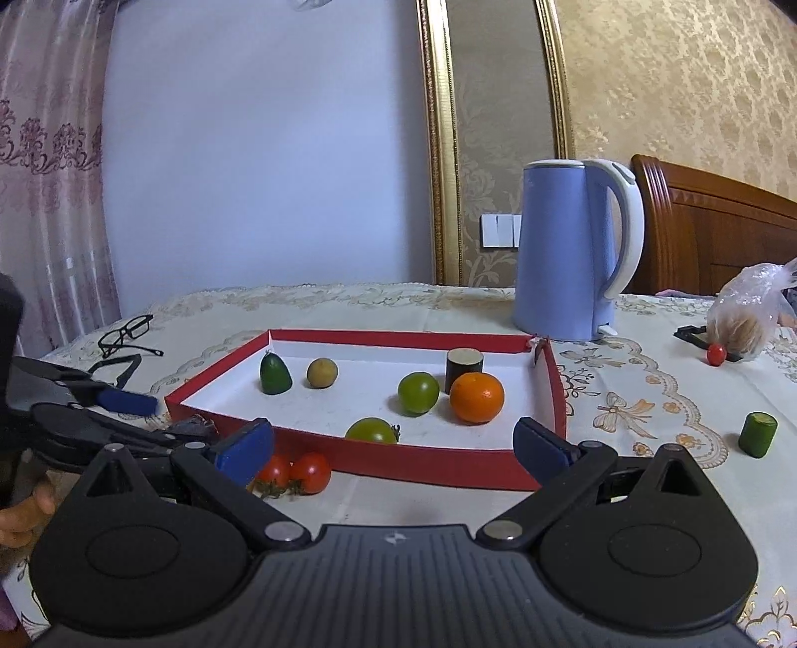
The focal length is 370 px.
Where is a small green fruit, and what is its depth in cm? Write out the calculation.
Location: (275, 377)
Opposite edges: (268, 351), (279, 393)
Size in the image = sqrt((279 - 268)^2 + (393 - 351)^2) = 43 px
Real size: about 4.3 cm
Depth = focal length * real size / size in the image = 370 * 4.3 / 43 = 37.0 cm
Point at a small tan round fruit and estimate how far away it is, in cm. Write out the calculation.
Location: (322, 372)
Opposite edges: (322, 358), (322, 388)
Size in the image = 388 - 358 = 30 px
Real size: about 2.9 cm
Depth = focal length * real size / size in the image = 370 * 2.9 / 30 = 35.8 cm
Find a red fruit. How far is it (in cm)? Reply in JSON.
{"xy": [311, 473], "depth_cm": 21.6}
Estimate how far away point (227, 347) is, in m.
0.490
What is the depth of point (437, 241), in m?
0.970
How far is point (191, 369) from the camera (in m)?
0.419
